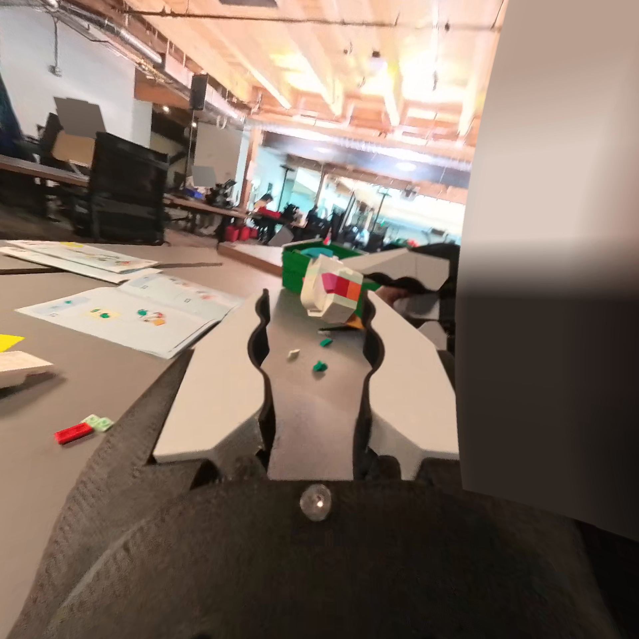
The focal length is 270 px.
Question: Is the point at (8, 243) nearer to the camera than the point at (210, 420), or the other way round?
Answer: the point at (210, 420)

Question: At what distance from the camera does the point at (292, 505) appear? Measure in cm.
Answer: 5.0 centimeters

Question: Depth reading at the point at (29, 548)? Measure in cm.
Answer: 12.0 centimeters

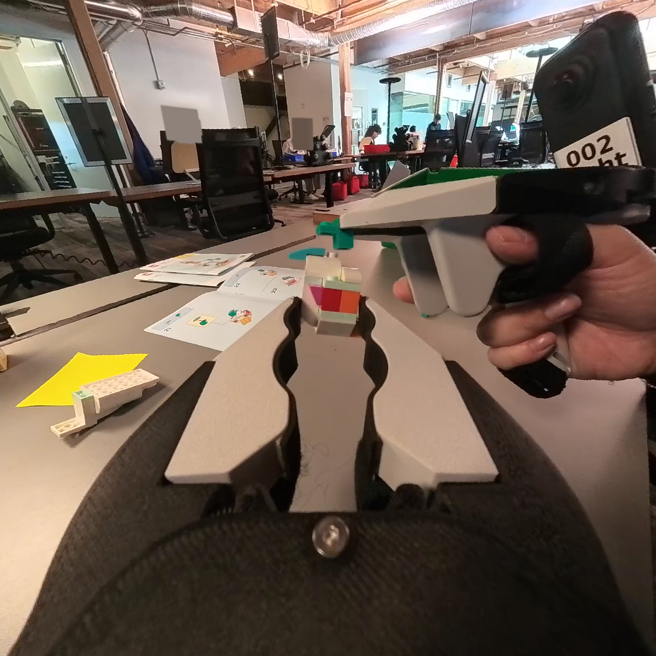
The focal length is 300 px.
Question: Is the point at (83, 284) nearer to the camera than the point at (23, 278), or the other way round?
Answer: the point at (83, 284)

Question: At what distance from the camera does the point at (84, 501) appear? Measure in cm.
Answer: 6.0 centimeters

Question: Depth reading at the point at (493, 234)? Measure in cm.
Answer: 12.9 centimeters

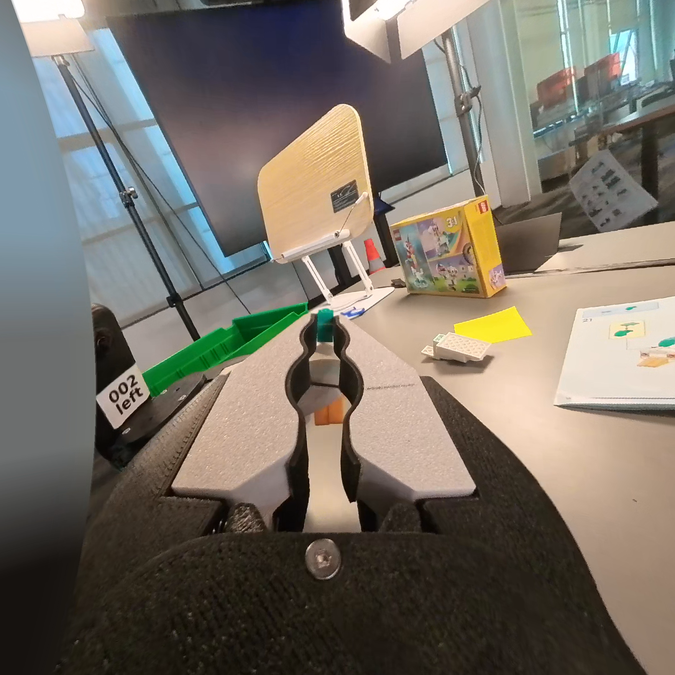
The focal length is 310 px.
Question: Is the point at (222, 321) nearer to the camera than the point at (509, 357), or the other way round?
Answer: the point at (509, 357)

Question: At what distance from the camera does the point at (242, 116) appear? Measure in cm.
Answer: 147.9 centimeters

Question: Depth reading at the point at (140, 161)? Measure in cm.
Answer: 249.1 centimeters

